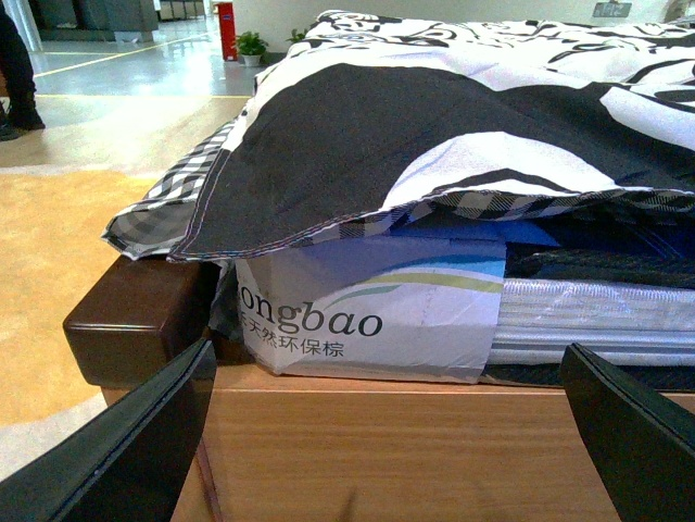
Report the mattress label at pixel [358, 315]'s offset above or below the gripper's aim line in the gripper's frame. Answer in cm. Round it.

Down by 4 cm

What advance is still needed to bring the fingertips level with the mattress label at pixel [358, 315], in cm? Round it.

About 8 cm

